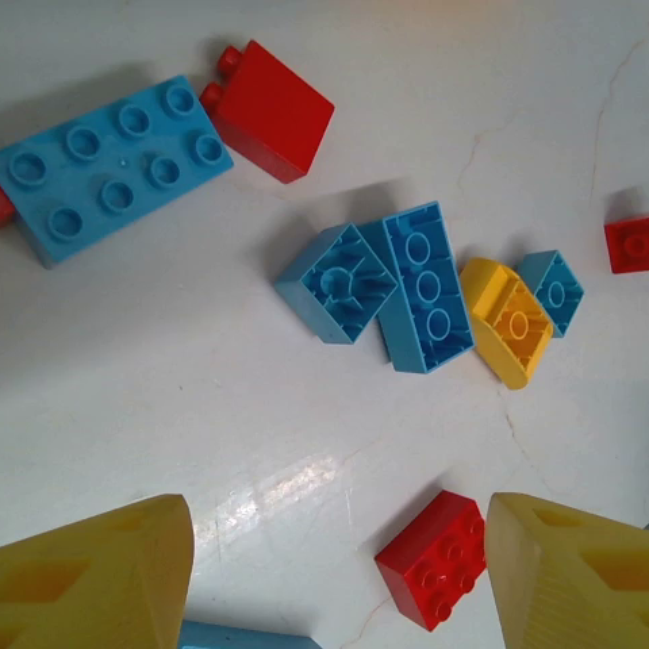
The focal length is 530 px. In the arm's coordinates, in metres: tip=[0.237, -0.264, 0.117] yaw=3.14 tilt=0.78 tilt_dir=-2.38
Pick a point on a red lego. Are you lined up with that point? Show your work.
Red lego: at (437, 559)
Going straight down, the gripper lands at: (161, 446)
Offset right in the image ≈ 0.108 m
Offset up in the image ≈ -0.056 m
Image right, in the arm's axes = (cos(yaw), sin(yaw)) = (cos(3.14), sin(3.14)) = (-1.000, 0.002)
Image up, in the arm's axes = (-sin(yaw), cos(yaw)) = (-0.002, -1.000)
Move = offset right × image right + offset up × image up = 0.108 × (-1.000, 0.002) + (-0.056) × (-0.002, -1.000) = (-0.108, 0.056) m
Goal = tip + move = (0.237, -0.264) + (-0.108, 0.056) = (0.129, -0.208) m
Distance to move = √((-0.108)² + 0.056²) = 0.122 m
Lined up (within 0.02 m)? 0.122 ≥ 0.02, so no
